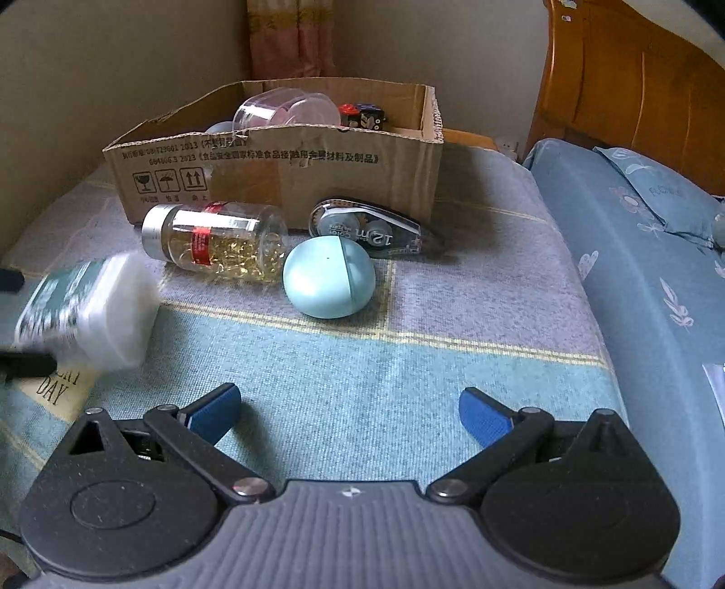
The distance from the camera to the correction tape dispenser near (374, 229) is 0.203 m.
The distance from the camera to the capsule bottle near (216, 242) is 0.176 m.
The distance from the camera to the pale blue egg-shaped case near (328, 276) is 0.175 m.
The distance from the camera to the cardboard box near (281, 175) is 0.197 m.
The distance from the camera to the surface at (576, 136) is 0.797 m.
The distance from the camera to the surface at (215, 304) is 0.190 m.
